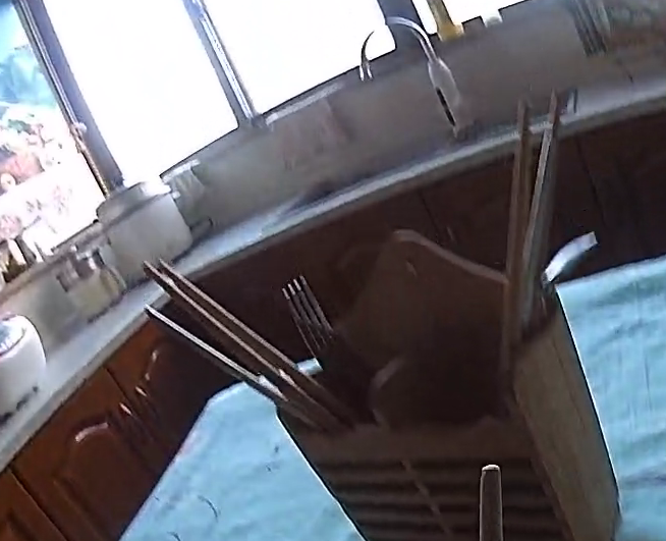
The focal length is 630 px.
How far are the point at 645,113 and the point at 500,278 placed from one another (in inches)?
39.83

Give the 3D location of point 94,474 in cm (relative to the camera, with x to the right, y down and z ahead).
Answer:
(-53.5, 40.3, 124.3)

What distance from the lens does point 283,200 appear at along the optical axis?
198.9cm

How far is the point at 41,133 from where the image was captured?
2263 millimetres

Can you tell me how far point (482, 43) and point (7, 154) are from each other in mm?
1667

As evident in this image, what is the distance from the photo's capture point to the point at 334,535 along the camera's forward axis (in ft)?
1.384

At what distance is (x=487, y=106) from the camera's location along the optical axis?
1701 mm

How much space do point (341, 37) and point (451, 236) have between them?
3.305ft

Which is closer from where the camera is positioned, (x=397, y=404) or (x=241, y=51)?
(x=397, y=404)

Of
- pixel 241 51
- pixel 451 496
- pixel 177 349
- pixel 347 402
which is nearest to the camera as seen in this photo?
pixel 451 496

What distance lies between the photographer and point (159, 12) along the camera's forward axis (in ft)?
7.187

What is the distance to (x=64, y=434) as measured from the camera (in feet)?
4.003

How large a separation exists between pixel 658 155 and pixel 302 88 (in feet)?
4.340

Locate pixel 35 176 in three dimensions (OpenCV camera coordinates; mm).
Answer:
(-1136, -398, 2179)

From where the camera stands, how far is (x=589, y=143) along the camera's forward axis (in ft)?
3.839

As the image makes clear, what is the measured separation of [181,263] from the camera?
6.123 feet

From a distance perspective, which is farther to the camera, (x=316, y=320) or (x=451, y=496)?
(x=316, y=320)

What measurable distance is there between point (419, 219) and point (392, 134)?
57.2cm

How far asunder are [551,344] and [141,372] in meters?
1.345

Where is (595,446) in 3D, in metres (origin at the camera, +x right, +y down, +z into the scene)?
(0.131, 0.087, 0.287)

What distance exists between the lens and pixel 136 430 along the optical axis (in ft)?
4.566

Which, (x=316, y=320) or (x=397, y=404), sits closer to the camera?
(x=397, y=404)

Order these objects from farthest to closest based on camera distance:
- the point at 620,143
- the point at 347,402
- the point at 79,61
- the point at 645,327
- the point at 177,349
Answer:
the point at 79,61 → the point at 177,349 → the point at 620,143 → the point at 645,327 → the point at 347,402
